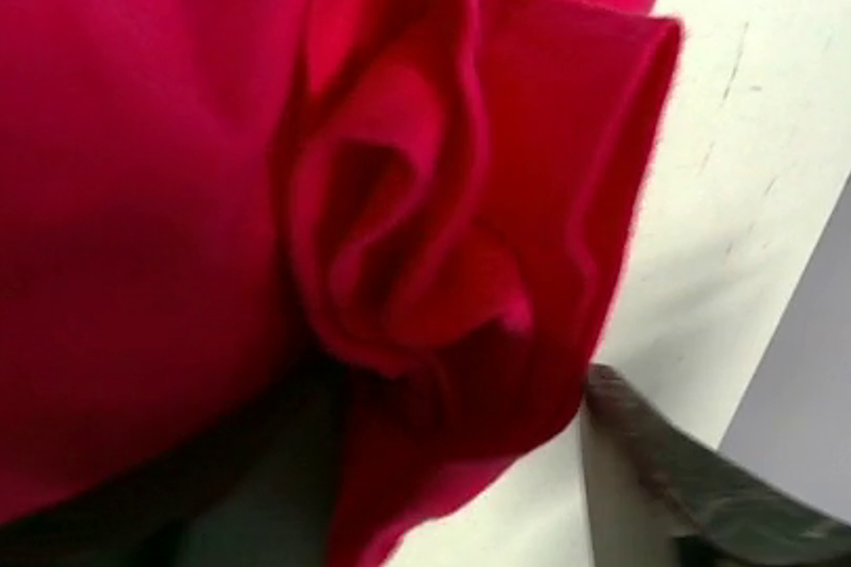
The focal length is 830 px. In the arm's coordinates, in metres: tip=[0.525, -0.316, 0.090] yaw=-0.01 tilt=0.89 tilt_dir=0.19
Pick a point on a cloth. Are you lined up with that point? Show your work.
Cloth: pixel (236, 76)
Spot straight below the gripper: (233, 236)
Error right in the image ≈ -0.022 m
Error up in the image ≈ 0.065 m
Image right, in the arm's axes = (cos(yaw), sin(yaw)) = (cos(-0.01), sin(-0.01)) = (1.000, -0.010)
Image up, in the arm's axes = (-sin(yaw), cos(yaw)) = (0.010, 1.000)
Move = error right * image right + error up * image up = -0.022 * (1.000, -0.010) + 0.065 * (0.010, 1.000) = (-0.021, 0.065) m
Target = tip + move = (0.525, -0.316) + (-0.021, 0.065) = (0.504, -0.251) m
Distance to move = sqrt((-0.021)^2 + 0.065^2) = 0.068 m
Lined up (within 0.02 m)? 0.068 >= 0.02, so no
